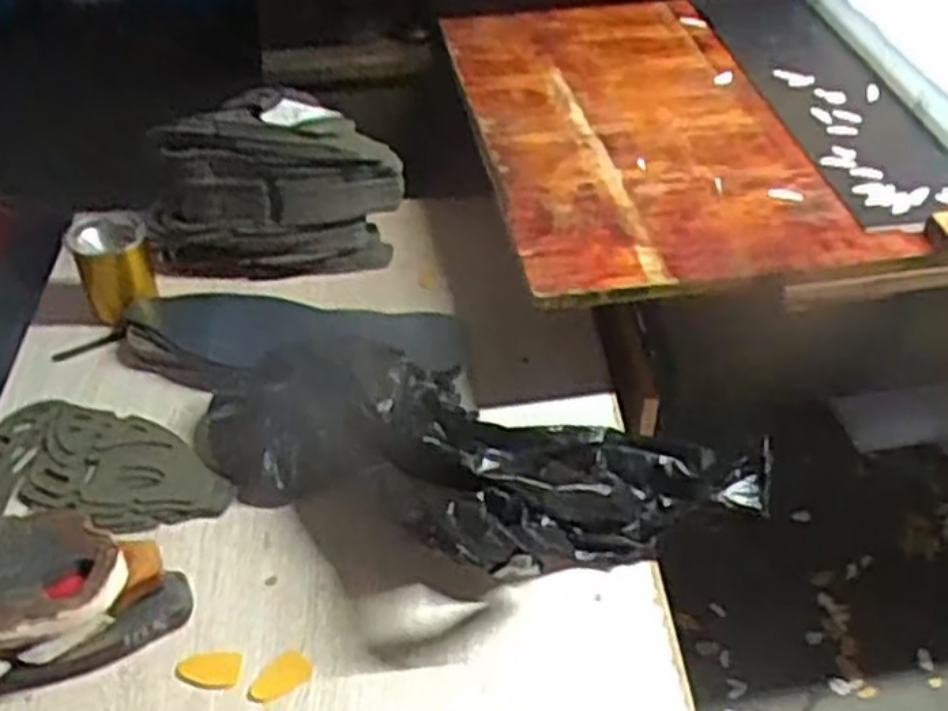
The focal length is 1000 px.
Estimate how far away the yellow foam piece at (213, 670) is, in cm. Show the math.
Endpoints: (175, 670), (241, 670)
Real size ~ 4.9 cm
Apparent size = 241 - 175 = 66 px
Depth = focal length * real size / apparent size = 1000 * 4.9 / 66 = 74.2 cm
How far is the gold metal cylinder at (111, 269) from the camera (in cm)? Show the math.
Endpoints: (77, 215), (121, 323)
Real size ~ 12.1 cm
Apparent size = sqrt((121 - 77)**2 + (323 - 215)**2) = 117 px
Depth = focal length * real size / apparent size = 1000 * 12.1 / 117 = 103.4 cm
